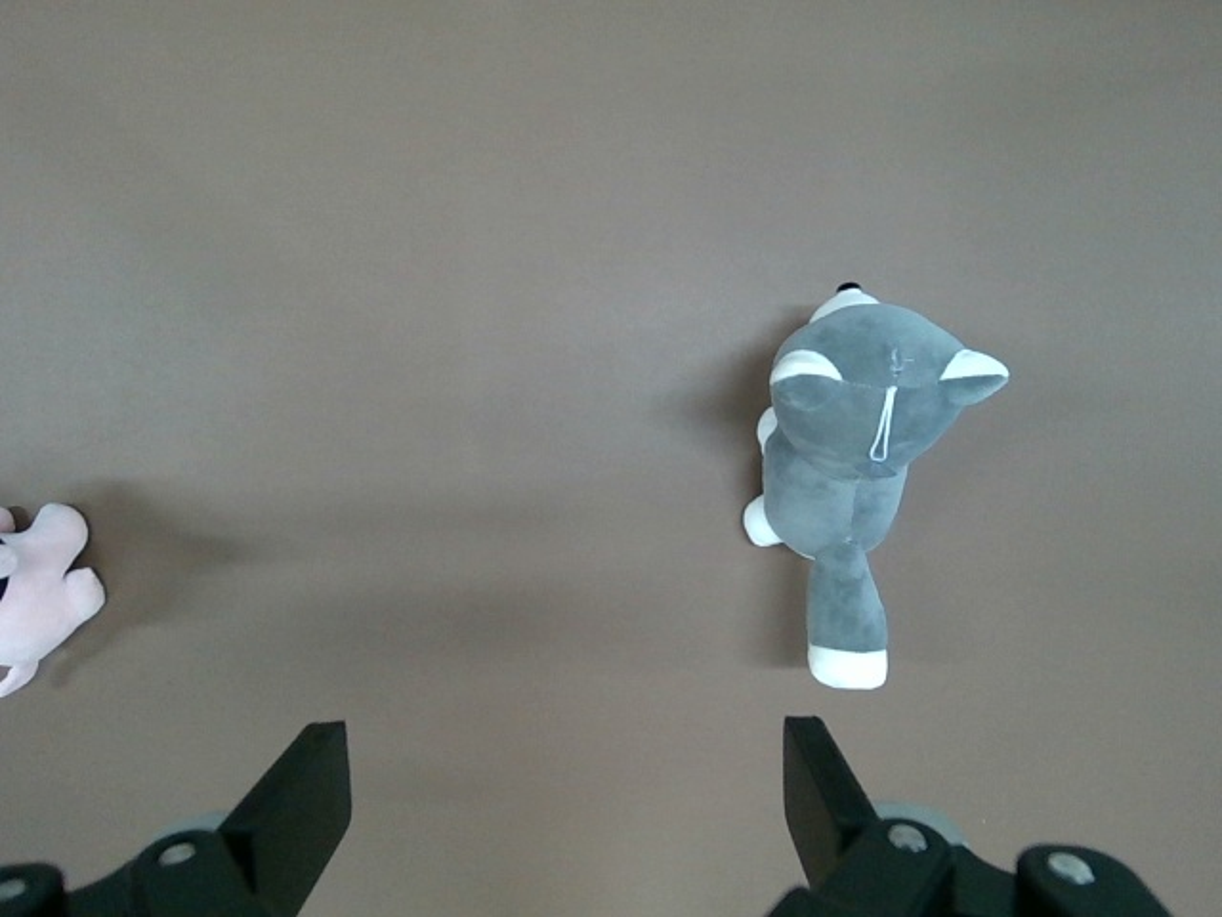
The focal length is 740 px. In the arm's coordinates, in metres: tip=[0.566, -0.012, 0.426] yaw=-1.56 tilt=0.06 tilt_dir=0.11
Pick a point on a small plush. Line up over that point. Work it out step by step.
Small plush: at (871, 381)
Spot straight below the gripper: (601, 508)
Gap right in the picture ≈ 0.163 m
Gap up in the picture ≈ 0.090 m
Picture right, in the arm's axes = (cos(yaw), sin(yaw)) = (cos(-1.56), sin(-1.56)) = (0.011, -1.000)
Picture up, in the arm's axes = (-sin(yaw), cos(yaw)) = (1.000, 0.011)
Move = gap right · picture right + gap up · picture up = 0.163 · (0.011, -1.000) + 0.090 · (1.000, 0.011) = (0.092, -0.162) m
New position = tip + move = (0.566, -0.012) + (0.092, -0.162) = (0.658, -0.174) m
Length of the move = √(0.092² + (-0.162)²) = 0.186 m
Already lined up (within 0.02 m)? 0.186 ≥ 0.02, so no
